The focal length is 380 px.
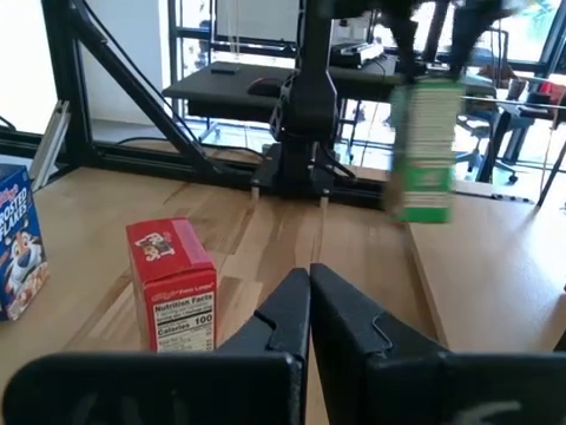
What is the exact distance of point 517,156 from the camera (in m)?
3.336

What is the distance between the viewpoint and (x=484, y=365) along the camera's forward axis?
0.116 ft

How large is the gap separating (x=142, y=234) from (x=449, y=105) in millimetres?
260

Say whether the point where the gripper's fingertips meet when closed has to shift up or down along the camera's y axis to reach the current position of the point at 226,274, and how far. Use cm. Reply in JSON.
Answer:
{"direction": "down", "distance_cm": 4.9}

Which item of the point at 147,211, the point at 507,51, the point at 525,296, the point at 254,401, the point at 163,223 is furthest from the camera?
the point at 507,51

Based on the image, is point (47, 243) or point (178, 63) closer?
point (47, 243)

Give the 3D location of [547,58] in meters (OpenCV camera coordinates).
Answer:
(2.148, -1.252, 3.125)

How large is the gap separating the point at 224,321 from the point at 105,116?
3.433 meters

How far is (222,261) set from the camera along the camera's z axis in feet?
1.421

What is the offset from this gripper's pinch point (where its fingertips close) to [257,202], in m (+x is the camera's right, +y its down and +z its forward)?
(-0.047, -0.034, 0.467)

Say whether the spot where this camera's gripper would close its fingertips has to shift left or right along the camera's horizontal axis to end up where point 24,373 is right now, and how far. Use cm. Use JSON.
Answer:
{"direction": "left", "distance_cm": 3.2}

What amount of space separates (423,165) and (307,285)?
0.904ft

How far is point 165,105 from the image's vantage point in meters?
0.606

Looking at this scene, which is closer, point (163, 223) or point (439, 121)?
point (163, 223)

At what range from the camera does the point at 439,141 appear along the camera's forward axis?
1.063ft

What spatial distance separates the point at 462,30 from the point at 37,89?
258.3cm

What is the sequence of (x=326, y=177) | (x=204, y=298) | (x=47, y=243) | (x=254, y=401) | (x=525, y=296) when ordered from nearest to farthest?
(x=254, y=401) < (x=204, y=298) < (x=525, y=296) < (x=47, y=243) < (x=326, y=177)

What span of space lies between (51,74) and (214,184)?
0.297 m

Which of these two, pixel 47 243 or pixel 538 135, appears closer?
pixel 47 243

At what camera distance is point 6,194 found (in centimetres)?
30.1

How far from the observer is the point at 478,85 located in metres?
0.872

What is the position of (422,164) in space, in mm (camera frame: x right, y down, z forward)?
(120, -41, 332)

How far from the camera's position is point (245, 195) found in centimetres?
59.4

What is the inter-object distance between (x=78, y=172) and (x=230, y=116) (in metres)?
0.417

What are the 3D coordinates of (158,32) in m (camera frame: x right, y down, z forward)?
(-1.112, -1.604, 3.364)

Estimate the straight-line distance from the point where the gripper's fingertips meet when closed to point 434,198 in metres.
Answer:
0.263

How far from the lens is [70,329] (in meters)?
0.324
